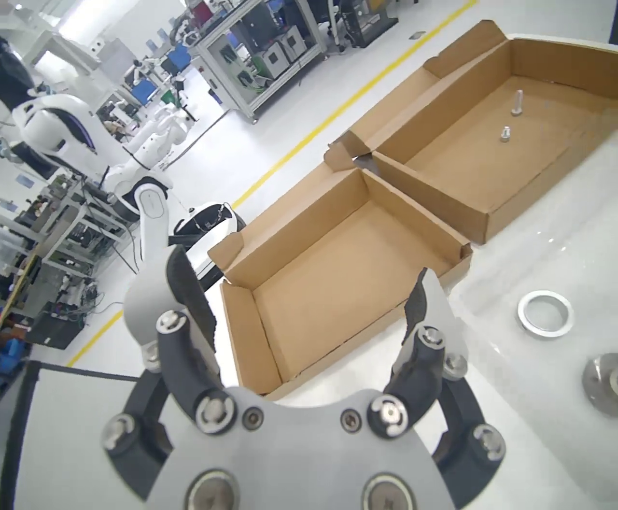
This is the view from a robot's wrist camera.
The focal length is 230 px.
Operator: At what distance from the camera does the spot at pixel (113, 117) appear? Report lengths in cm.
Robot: 387.2 cm
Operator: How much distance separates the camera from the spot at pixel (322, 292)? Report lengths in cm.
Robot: 37.5 cm
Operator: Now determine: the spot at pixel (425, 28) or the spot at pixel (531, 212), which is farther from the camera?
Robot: the spot at pixel (425, 28)
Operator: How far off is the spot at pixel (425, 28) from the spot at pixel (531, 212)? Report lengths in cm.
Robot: 278.6 cm
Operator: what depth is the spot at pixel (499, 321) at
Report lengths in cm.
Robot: 24.2 cm
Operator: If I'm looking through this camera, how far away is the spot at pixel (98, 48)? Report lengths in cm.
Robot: 356.5 cm
